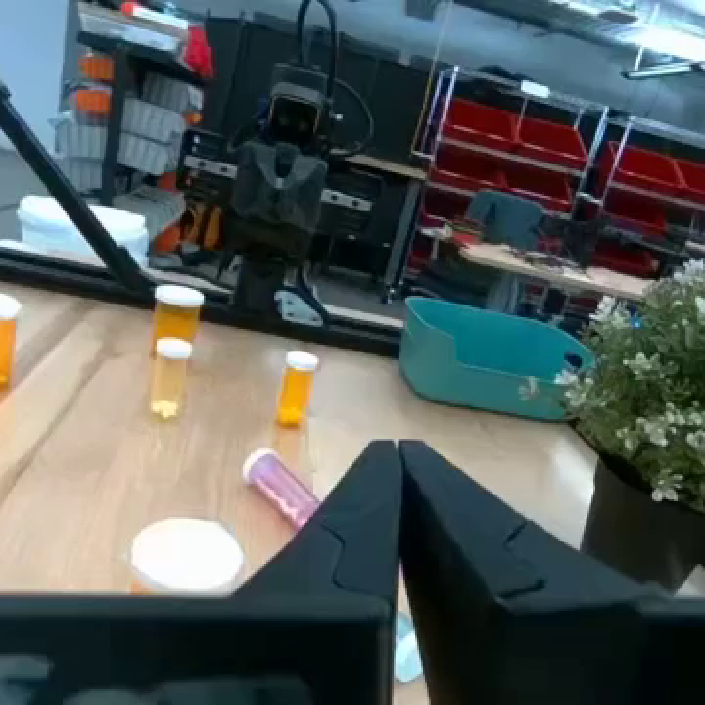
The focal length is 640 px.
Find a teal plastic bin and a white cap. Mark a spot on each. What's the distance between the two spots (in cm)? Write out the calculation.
Teal plastic bin: at (496, 375), depth ≈ 64.9 cm
White cap: at (183, 551), depth ≈ 25.9 cm
Gap in the image plane ≈ 23.7 cm
Depth gap = 64.9 − 25.9 = 39.0 cm
Straight-line distance = √(gap in the image plane² + depth gap²) = √(23.7² + 39.0²) = 45.6 cm
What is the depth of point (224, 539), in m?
0.27
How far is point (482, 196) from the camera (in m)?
3.32
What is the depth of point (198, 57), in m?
2.89
